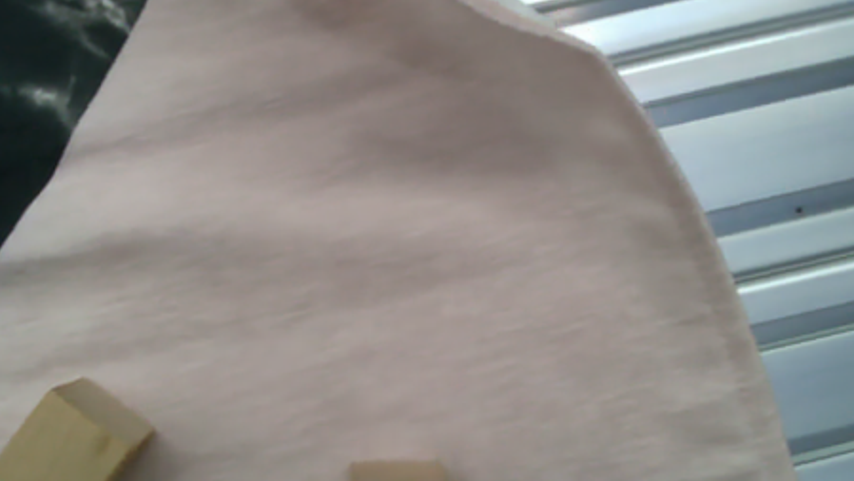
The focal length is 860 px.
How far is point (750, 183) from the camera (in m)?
0.286
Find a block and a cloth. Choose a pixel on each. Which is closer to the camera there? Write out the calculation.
Block: at (82, 434), depth ≈ 24.9 cm
Cloth: at (360, 251), depth ≈ 27.9 cm
Depths: 24.9 < 27.9
Answer: block
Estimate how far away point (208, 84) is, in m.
0.277
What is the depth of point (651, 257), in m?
0.277
